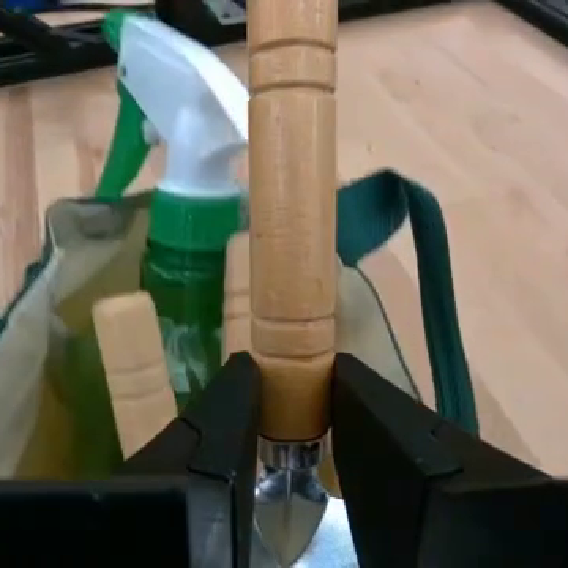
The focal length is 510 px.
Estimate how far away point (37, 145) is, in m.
0.458
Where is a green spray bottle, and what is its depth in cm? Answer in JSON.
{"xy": [182, 93], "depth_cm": 16.2}
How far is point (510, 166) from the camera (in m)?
0.406
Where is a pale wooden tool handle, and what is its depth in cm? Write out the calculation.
Position in the image: (305, 196)
Opposite edges: (251, 220), (333, 220)
Apparent span = 333 - 251 = 82 px
Actual span ≈ 1.6 cm
Depth = focal length · actual span / apparent span = 510 · 1.6 / 82 = 10.0 cm
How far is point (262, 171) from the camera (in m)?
0.095
